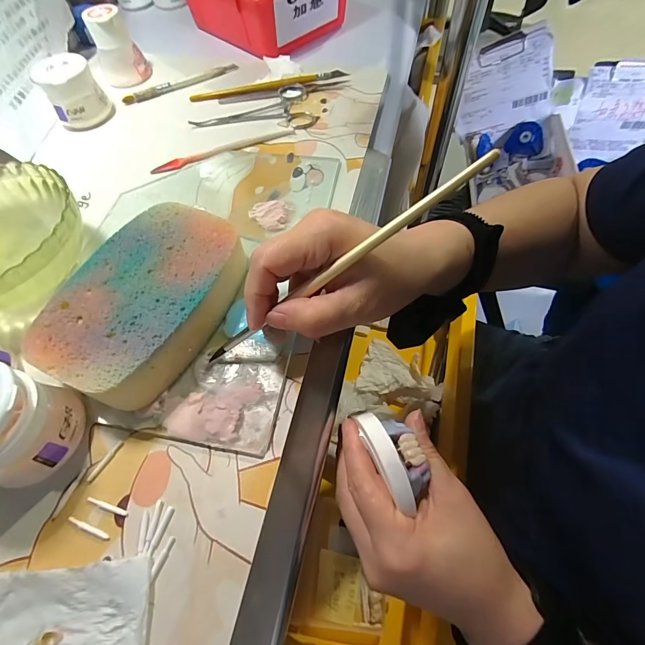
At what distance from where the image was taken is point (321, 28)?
452mm

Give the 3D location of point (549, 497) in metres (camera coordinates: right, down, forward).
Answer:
(0.154, 0.119, 0.247)

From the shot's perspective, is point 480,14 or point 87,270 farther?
point 480,14

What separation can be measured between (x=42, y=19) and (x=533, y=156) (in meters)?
0.716

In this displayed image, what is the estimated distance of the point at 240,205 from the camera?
0.306 meters

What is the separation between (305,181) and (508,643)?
0.336m

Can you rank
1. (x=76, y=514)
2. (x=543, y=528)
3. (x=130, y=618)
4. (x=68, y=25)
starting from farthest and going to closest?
(x=68, y=25), (x=543, y=528), (x=76, y=514), (x=130, y=618)

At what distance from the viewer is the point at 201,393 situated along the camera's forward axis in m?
0.218

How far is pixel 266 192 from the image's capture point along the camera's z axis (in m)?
0.310

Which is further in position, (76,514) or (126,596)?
(76,514)

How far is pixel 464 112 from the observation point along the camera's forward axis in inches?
25.15

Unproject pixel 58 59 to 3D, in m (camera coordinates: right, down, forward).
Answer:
(-0.255, -0.254, 0.349)

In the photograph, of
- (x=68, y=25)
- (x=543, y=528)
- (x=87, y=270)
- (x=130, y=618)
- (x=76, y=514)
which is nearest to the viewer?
(x=130, y=618)

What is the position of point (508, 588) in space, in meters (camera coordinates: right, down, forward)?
(0.098, 0.140, 0.191)

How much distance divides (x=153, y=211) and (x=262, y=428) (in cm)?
17.0

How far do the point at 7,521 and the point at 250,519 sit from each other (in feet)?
0.429

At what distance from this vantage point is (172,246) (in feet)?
0.782

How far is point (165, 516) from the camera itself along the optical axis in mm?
189

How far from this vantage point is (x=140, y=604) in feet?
0.549

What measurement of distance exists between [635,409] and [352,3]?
59.9cm

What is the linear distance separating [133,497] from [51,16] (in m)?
0.511

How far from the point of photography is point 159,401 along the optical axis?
8.55 inches

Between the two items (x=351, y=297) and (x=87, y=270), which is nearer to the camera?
(x=351, y=297)
